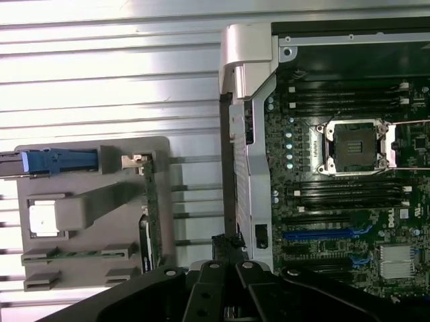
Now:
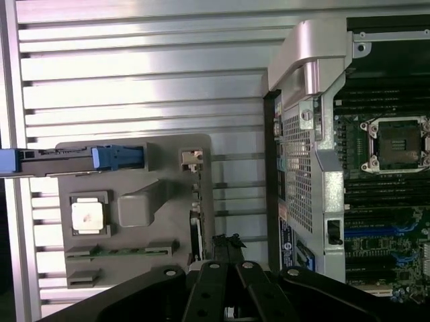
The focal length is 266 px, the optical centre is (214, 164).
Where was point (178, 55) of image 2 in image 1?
[139, 58]
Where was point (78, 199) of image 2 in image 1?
[35, 202]
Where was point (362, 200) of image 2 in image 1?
[318, 202]
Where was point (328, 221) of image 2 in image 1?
[256, 225]
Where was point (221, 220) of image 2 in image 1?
[180, 222]
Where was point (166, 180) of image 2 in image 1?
[125, 182]
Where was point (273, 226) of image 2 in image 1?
[230, 228]
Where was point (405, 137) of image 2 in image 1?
[361, 140]
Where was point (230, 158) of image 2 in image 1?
[189, 161]
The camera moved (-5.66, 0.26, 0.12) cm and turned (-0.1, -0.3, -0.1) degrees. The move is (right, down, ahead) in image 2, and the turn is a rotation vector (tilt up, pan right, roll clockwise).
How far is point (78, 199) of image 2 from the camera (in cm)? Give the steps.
Same point in image 1: (35, 202)
Lens distortion: small
With the camera's turn undone = (35, 202) rotated by (0.1, 0.3, 0.1) degrees = (37, 201)
Disparity in x = 37 - 78 = -41 px
Pixels from centre = 37 - 214 = -177 px
Depth = (focal length · move right - pixels from centre · move ahead) / disparity = (266 · (-5.66) - (-177) · 0.12) / (-41) = (-1505.56 - (-21.24)) / (-41) = -1484.32 / (-41) = 36.2 cm
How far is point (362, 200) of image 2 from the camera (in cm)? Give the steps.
Same point in image 1: (318, 202)
Lens distortion: small
With the camera's turn undone = (318, 202) rotated by (0.1, 0.3, 0.1) degrees = (320, 202)
Disparity in x = 320 - 362 = -42 px
Pixels from centre = 320 - 214 = 106 px
Depth = (focal length · move right - pixels from centre · move ahead) / disparity = (266 · (-5.66) - 106 · 0.12) / (-42) = (-1505.56 - 12.72) / (-42) = -1518.28 / (-42) = 36.1 cm
